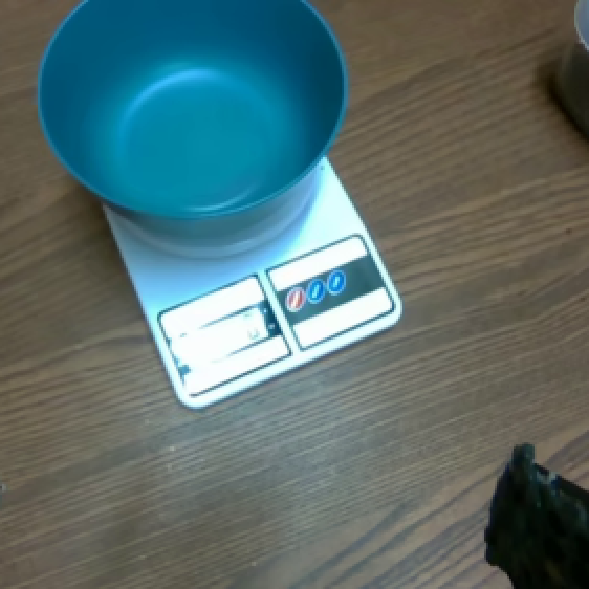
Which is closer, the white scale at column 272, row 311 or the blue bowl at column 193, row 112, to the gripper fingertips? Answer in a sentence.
Relative to the fingertips, the closer of the white scale at column 272, row 311 and the blue bowl at column 193, row 112 is the white scale.
